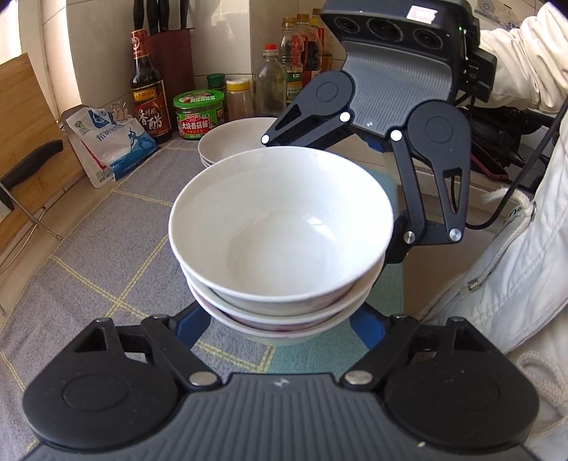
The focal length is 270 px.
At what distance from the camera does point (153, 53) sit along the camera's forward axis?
378 millimetres

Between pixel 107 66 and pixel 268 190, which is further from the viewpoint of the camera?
pixel 107 66

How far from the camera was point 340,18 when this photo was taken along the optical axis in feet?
0.383

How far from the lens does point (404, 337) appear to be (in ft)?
0.249

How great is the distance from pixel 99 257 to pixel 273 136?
0.235 metres

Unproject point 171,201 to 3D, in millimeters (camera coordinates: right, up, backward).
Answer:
(-146, 47, -324)

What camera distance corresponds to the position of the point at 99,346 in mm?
72

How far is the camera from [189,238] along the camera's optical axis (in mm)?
119

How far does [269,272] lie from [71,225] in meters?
0.343

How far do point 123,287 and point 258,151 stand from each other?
19.0 centimetres

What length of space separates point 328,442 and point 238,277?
10.2 cm

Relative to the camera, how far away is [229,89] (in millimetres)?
467

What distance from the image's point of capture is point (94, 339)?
0.234 feet

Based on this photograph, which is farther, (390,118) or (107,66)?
(107,66)

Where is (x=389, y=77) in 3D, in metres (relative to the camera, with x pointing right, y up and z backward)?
(0.068, 0.102, -0.139)

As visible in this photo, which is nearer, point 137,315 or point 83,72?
point 137,315

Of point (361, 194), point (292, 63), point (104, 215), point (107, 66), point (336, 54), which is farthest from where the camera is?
point (336, 54)

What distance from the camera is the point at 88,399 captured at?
0.136ft

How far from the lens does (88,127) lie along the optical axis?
331 millimetres

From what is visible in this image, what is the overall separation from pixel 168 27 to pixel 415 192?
61.4 centimetres

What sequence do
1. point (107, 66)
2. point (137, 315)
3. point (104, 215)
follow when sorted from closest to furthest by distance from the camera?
point (137, 315) < point (104, 215) < point (107, 66)

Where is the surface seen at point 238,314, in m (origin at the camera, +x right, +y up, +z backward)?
(-0.016, -0.027, -0.089)

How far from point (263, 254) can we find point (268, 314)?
0.059 meters
